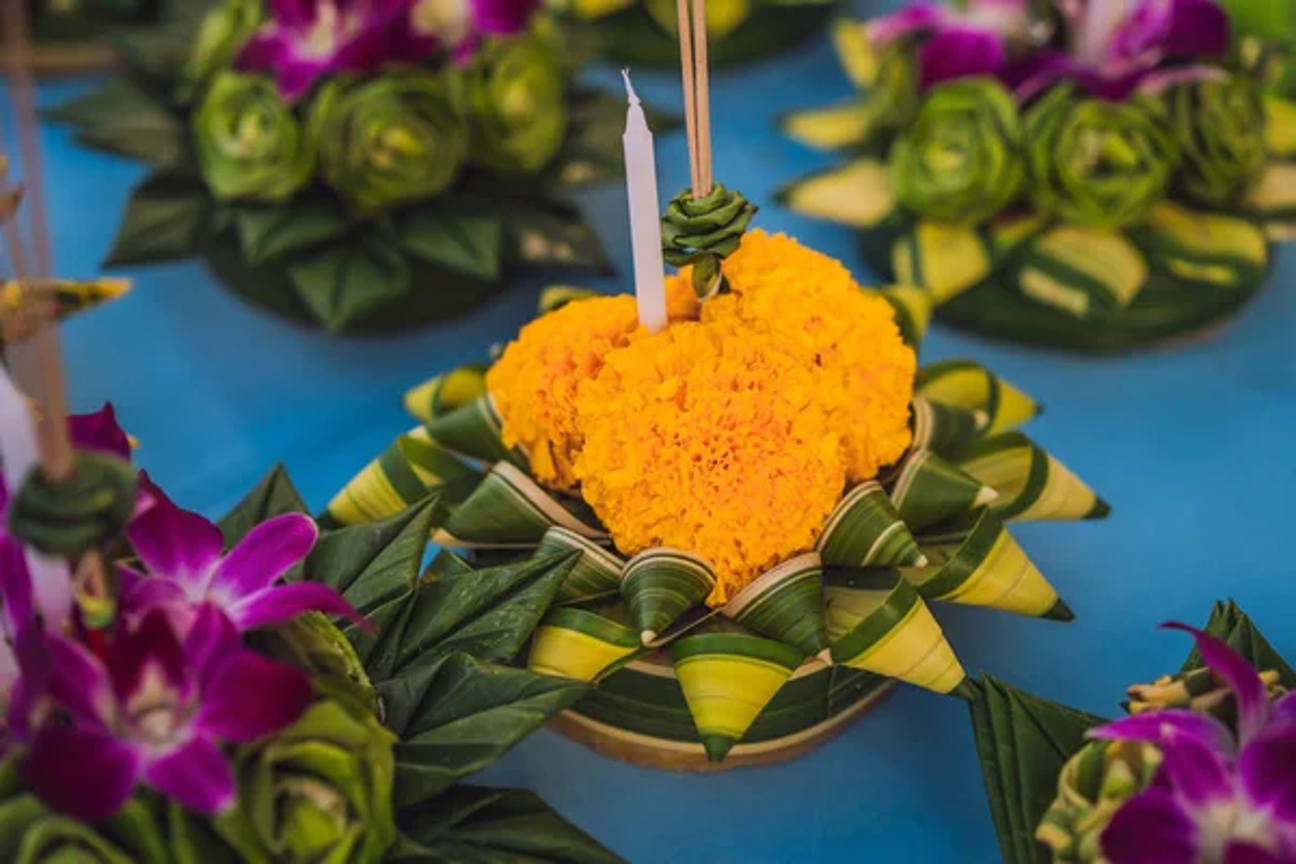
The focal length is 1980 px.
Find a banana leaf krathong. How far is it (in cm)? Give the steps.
Location: (789, 605)
Edge pixels: (329, 521), (1107, 508)
Size in the image = sqrt((1107 - 329)^2 + (521 - 508)^2) = 778 px
Real size ≈ 20.1 cm
Depth = focal length * real size / size in the image = 1980 * 20.1 / 778 = 51.2 cm
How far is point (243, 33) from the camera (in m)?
0.690
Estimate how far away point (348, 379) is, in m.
0.687
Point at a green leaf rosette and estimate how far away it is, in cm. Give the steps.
Location: (389, 137)
Edge pixels: (320, 147), (467, 126)
Size in the image = sqrt((467 - 320)^2 + (147 - 126)^2) = 148 px
Real size ≈ 4.9 cm
Depth = focal length * real size / size in the image = 1980 * 4.9 / 148 = 65.6 cm
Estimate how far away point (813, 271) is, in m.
0.524
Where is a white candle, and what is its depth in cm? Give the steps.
Location: (644, 214)
Edge pixels: (627, 70), (655, 331)
Size in the image = sqrt((655 - 627)^2 + (331 - 70)^2) = 262 px
Real size ≈ 6.6 cm
Depth = focal length * real size / size in the image = 1980 * 6.6 / 262 = 49.9 cm
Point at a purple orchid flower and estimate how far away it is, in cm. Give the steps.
Location: (156, 716)
Edge pixels: (24, 763), (292, 668)
Size in the image = sqrt((292 - 24)^2 + (763 - 668)^2) = 284 px
Real size ≈ 6.1 cm
Depth = focal length * real size / size in the image = 1980 * 6.1 / 284 = 42.5 cm
